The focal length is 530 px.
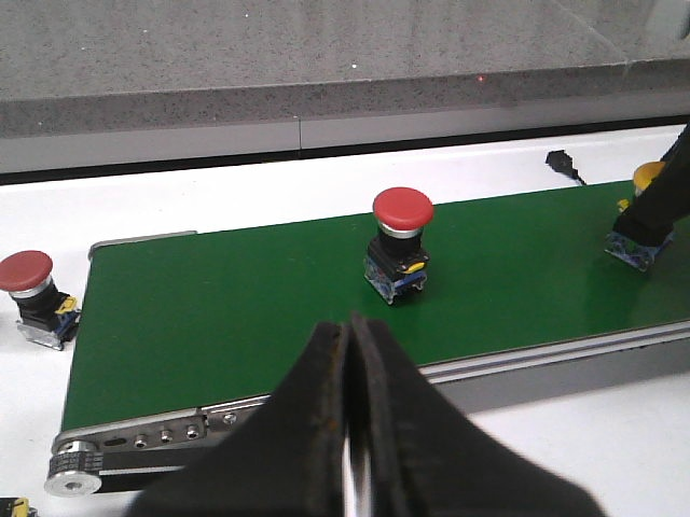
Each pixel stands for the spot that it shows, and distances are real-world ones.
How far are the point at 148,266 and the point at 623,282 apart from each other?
0.342 m

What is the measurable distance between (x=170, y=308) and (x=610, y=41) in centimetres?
58.1

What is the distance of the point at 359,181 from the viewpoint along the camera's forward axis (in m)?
0.578

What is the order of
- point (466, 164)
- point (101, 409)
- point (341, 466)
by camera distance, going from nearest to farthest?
1. point (341, 466)
2. point (101, 409)
3. point (466, 164)

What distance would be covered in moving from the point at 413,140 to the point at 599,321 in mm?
334

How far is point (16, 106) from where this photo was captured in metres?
0.503

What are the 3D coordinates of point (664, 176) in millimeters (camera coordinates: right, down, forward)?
(195, -36, 326)

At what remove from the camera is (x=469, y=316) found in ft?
1.173

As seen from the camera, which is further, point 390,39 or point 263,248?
point 390,39

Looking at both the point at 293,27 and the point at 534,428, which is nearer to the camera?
the point at 534,428

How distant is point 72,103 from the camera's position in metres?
0.511

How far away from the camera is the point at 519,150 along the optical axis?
628 millimetres

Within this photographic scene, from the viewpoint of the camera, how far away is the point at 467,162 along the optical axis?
609mm

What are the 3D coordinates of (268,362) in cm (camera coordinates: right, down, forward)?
(-4.8, 8.0, 33.0)

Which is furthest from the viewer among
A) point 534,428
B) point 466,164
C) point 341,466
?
point 466,164

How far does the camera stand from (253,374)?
324 millimetres

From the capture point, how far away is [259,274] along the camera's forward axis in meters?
0.384

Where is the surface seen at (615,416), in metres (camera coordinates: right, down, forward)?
(0.191, 0.129, 0.379)

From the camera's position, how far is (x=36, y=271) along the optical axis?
0.374 meters

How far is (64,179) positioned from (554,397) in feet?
1.702

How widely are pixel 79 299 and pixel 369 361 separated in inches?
16.61

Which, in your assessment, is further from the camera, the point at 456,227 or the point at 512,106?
the point at 512,106

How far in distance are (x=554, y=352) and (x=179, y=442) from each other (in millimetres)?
238
